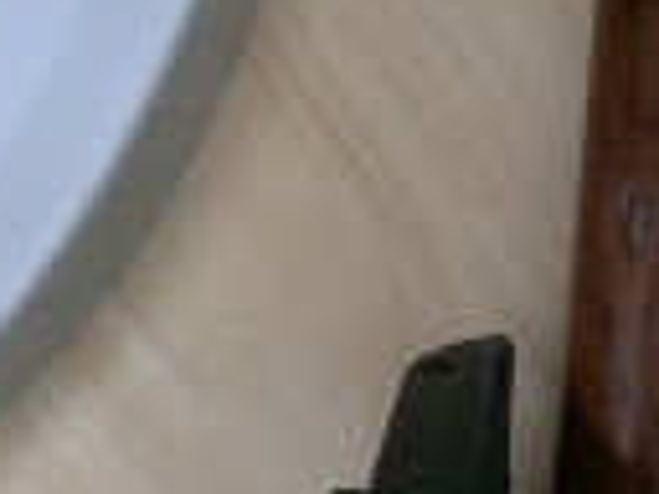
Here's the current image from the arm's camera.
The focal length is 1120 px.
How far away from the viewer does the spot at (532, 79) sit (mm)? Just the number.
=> 121
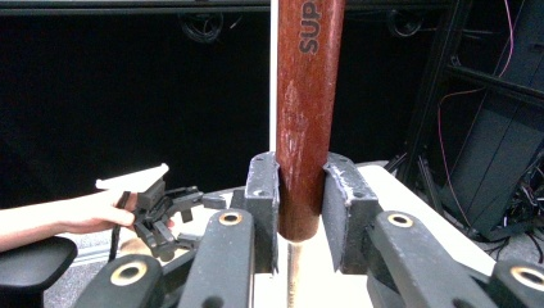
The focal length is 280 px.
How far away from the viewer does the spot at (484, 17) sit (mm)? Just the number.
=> 1177
